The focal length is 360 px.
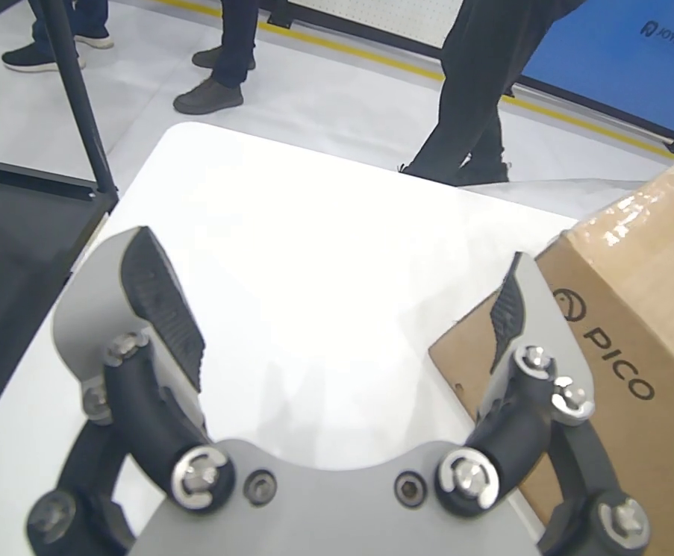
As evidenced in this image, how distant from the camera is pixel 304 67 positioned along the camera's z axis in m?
1.711

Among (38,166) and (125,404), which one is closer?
(125,404)

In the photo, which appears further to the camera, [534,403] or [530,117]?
[530,117]

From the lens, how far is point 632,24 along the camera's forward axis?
1.795 metres

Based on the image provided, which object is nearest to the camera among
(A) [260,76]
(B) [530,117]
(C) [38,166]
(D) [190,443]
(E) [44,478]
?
(D) [190,443]

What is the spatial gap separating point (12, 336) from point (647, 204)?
0.661m

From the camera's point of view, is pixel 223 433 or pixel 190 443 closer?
pixel 190 443

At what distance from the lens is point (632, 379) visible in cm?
17.4

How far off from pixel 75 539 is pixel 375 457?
221 millimetres

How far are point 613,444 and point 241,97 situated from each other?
5.162 ft

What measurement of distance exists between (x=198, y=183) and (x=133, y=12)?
2016 mm

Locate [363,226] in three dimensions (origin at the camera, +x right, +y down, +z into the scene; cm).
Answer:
(2.8, -5.4, 36.8)

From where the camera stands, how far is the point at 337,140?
1.470m

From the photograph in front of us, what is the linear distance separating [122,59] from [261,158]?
1.564 m

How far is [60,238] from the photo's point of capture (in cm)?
52.9

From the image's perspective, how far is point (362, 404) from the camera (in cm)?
27.7

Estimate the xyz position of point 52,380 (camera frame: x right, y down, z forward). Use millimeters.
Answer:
(-187, 68, 234)

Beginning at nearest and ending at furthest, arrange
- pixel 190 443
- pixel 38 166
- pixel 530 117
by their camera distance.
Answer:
pixel 190 443 → pixel 38 166 → pixel 530 117

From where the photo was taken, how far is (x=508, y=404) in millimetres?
77

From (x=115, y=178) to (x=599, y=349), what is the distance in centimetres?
129.8

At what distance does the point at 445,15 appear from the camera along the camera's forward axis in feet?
5.983

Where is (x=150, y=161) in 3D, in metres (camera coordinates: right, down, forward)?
(-0.189, -0.117, 0.344)

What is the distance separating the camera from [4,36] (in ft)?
4.252
